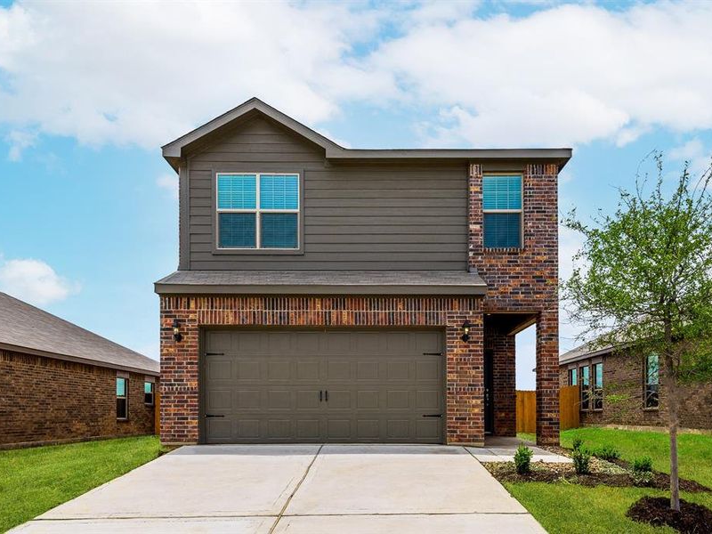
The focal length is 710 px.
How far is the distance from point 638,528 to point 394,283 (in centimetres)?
679

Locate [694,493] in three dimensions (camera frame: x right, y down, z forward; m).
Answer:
(4.92, 3.29, 10.20)

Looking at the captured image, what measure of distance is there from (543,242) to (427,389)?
3.99 metres

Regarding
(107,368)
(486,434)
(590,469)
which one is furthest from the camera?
(107,368)

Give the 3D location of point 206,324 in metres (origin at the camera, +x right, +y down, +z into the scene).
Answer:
(-2.93, 1.12, 13.86)

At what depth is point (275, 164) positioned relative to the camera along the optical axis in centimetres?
1511

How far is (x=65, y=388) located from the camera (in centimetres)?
2020

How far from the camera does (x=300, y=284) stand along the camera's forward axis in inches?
539

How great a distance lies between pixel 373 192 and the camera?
15.1 meters

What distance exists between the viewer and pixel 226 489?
9482 millimetres

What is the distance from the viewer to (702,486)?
1071 cm

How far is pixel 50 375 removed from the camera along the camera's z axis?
63.5 ft

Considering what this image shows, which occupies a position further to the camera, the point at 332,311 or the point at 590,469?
the point at 332,311

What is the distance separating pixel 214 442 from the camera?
13.9m

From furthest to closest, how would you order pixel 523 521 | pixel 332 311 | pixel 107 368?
pixel 107 368 > pixel 332 311 > pixel 523 521

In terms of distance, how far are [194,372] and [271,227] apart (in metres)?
3.41

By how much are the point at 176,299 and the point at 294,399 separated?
9.89 ft

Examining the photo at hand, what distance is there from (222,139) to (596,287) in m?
9.00

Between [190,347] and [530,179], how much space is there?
25.7 feet

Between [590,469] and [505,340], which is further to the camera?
[505,340]

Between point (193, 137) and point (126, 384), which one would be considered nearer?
point (193, 137)

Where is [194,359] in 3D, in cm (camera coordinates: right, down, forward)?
(-314, 179, 1382)

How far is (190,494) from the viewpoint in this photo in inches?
365
